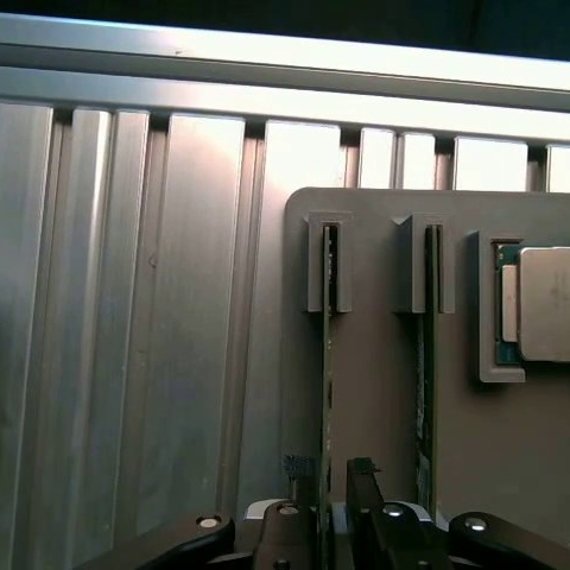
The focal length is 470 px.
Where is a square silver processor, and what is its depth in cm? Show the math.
Location: (567, 284)
Edges: (568, 247), (568, 361)
Apparent size = 361 - 247 = 114 px
Actual size ≈ 4.2 cm
Distance = focal length · actual size / apparent size = 470 · 4.2 / 114 = 17.3 cm
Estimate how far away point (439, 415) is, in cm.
18.3
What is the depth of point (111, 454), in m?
0.187
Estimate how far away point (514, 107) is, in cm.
20.0
